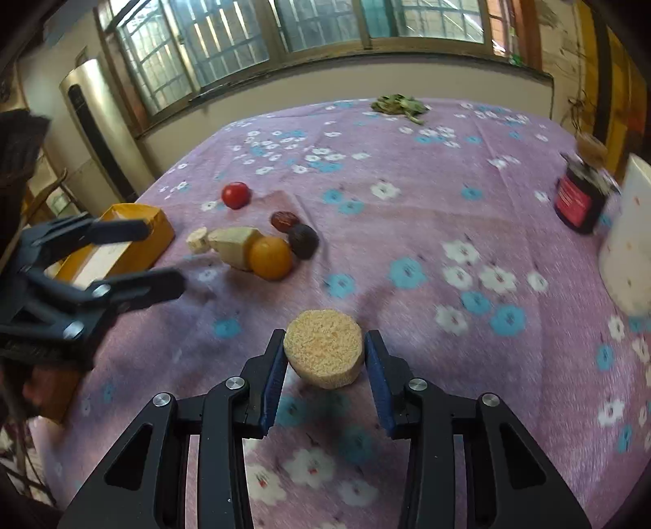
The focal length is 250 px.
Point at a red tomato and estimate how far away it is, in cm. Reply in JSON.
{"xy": [235, 194], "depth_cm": 25.6}
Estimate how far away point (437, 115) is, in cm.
35.6
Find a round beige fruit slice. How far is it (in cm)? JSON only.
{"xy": [324, 347], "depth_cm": 10.4}
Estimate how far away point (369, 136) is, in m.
0.326
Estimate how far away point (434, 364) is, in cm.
12.1
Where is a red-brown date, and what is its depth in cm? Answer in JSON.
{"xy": [284, 220], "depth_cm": 20.9}
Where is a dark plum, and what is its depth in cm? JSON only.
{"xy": [303, 241], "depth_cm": 18.2}
